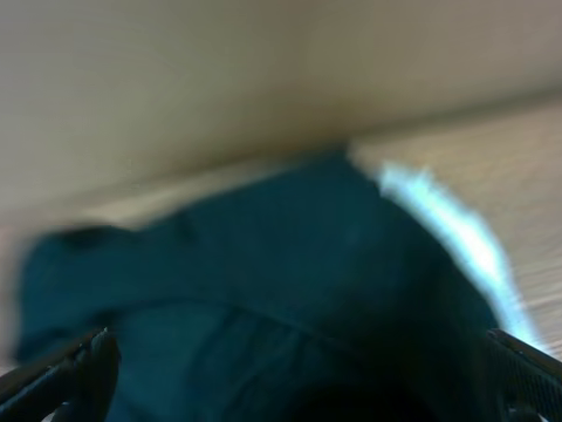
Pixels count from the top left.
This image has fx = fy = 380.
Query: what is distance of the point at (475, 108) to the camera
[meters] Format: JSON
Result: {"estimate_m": 0.361}
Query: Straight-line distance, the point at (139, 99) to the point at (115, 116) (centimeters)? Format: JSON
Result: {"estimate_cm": 2.3}
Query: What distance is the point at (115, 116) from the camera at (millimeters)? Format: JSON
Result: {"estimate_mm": 250}
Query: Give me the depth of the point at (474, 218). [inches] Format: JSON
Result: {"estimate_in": 13.3}
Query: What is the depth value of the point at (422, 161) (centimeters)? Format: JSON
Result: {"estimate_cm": 36.5}
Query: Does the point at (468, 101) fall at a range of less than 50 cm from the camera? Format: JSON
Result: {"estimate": true}
